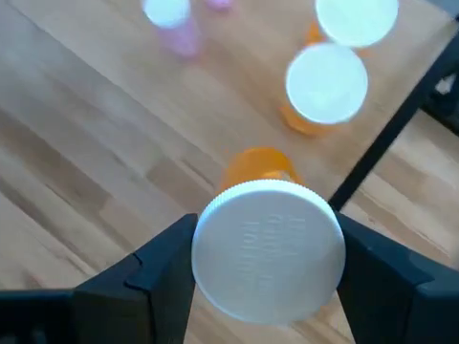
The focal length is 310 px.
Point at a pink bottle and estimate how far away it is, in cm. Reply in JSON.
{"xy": [172, 17], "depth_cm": 18.0}
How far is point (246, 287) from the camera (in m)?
0.09
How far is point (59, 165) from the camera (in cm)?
39.4
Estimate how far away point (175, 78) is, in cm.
24.2
